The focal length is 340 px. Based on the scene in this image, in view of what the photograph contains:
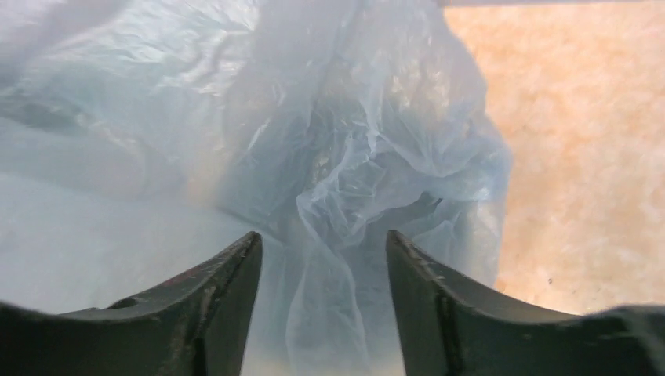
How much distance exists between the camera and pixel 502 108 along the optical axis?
0.487 metres

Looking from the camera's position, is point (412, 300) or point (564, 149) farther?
point (564, 149)

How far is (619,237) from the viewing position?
0.391 m

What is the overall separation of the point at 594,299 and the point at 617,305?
20 millimetres

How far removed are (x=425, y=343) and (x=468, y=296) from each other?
0.020 metres

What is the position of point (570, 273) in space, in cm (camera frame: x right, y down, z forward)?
(28.3, 10.0, 40.0)

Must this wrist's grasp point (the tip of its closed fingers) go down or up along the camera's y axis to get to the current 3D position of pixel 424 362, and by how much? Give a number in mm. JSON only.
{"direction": "down", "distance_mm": 26}

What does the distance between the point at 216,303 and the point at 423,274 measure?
5.7 centimetres

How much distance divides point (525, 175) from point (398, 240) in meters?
0.398

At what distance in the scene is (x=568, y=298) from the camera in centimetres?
39.4

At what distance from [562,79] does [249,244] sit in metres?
0.517

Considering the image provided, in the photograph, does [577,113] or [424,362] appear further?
[577,113]

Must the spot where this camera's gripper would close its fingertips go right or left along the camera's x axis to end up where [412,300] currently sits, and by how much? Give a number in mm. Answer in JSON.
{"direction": "right", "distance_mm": 28}

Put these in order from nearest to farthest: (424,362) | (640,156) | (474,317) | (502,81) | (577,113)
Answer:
1. (474,317)
2. (424,362)
3. (640,156)
4. (577,113)
5. (502,81)

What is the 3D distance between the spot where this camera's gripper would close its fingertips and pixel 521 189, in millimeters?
392

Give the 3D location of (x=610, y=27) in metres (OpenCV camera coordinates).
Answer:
(0.380, -0.224, 0.459)

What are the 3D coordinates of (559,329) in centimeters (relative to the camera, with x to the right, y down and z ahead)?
(2.8, 1.7, 4.2)

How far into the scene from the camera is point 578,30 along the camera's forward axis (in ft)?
1.553

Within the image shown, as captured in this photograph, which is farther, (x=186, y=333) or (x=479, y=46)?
(x=479, y=46)

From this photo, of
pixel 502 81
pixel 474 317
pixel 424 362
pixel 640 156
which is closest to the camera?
pixel 474 317

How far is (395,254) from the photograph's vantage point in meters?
0.127

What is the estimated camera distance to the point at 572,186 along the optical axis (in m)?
0.424

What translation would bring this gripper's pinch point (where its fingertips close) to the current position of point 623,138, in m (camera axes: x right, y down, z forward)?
(0.366, -0.085, 0.267)

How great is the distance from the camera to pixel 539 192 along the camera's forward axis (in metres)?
0.438

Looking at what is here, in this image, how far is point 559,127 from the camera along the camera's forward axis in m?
0.449

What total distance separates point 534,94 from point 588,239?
20.8cm

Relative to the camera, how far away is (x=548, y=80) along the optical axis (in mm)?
471
